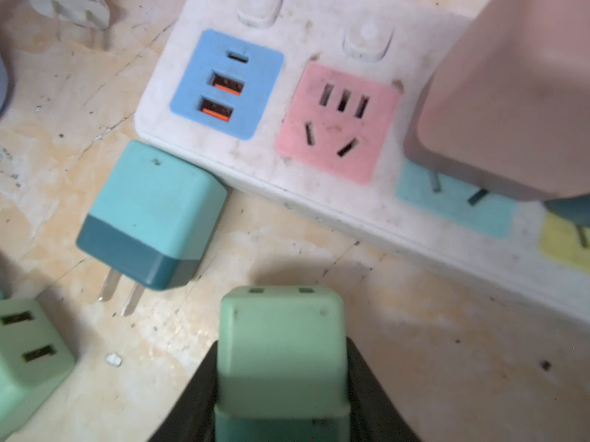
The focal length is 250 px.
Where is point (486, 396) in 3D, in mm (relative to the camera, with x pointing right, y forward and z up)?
(73, 103, -63)

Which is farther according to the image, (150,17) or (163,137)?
(150,17)

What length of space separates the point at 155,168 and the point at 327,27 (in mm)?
81

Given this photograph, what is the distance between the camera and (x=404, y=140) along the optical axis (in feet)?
0.281

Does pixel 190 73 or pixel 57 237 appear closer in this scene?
pixel 190 73

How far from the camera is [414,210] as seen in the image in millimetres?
83

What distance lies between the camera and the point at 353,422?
66 millimetres

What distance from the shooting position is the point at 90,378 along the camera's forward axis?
0.106m

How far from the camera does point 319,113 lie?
0.287 ft

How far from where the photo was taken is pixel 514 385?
0.103 m

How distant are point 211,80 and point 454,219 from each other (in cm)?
9.6

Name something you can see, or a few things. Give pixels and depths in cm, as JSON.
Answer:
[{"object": "teal plug", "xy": [152, 214], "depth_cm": 8.7}, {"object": "mint green plug", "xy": [280, 325], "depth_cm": 7.3}, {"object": "long white power strip", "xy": [301, 203], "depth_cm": 8.5}, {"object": "pale pink plug", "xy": [523, 96], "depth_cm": 4.8}]

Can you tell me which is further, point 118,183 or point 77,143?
point 77,143

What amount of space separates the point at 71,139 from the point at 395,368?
0.186 meters

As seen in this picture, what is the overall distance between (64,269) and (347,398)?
0.448 ft

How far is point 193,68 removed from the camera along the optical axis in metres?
0.091

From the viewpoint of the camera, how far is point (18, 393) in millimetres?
83

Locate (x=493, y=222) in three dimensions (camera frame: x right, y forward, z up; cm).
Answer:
(6.1, 8.2, 0.0)
